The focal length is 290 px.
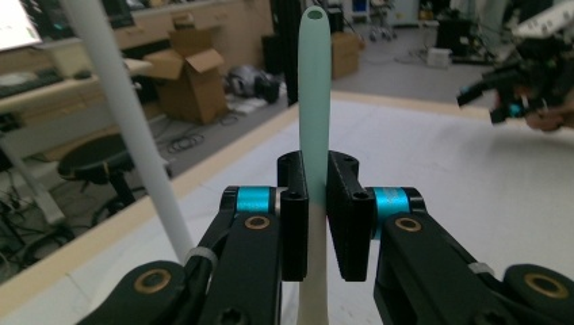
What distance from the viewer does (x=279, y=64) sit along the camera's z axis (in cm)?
318.4

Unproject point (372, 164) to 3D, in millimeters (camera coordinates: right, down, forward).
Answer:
(134, 3, 461)

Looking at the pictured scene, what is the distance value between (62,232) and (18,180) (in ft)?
2.774

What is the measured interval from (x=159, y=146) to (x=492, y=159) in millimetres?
2046

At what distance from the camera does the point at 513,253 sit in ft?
0.963

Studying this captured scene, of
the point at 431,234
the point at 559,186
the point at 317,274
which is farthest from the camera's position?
the point at 559,186

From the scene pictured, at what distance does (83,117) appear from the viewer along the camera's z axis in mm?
1637

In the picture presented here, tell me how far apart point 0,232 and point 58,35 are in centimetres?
97.3

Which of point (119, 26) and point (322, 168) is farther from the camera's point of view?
point (119, 26)

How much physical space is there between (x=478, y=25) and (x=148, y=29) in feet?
9.774

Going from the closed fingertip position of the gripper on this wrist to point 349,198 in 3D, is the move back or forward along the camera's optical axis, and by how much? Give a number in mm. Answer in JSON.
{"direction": "back", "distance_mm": 39}

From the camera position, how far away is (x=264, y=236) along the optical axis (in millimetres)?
65

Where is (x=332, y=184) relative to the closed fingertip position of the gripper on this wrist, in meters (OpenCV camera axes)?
(0.004, -0.001, -0.022)

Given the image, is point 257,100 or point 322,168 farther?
point 257,100

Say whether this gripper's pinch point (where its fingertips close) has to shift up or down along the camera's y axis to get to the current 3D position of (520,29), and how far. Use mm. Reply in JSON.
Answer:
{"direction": "up", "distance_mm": 193}

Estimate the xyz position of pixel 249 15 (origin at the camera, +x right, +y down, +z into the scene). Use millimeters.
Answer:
(-389, -1530, 3044)

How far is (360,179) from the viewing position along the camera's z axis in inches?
16.94

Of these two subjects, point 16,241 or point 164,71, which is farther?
point 164,71

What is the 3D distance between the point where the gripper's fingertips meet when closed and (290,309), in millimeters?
202

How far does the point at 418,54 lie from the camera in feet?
11.252

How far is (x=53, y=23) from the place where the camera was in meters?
1.458

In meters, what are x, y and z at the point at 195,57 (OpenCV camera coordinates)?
(-0.654, -0.750, 2.091)

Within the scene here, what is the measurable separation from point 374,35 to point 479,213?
4797mm

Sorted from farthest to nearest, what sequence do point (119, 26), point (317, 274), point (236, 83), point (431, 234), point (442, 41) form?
point (442, 41) > point (236, 83) > point (119, 26) > point (317, 274) > point (431, 234)

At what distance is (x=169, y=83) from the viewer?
7.479 feet

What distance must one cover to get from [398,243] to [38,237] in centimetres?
175.5

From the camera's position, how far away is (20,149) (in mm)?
1476
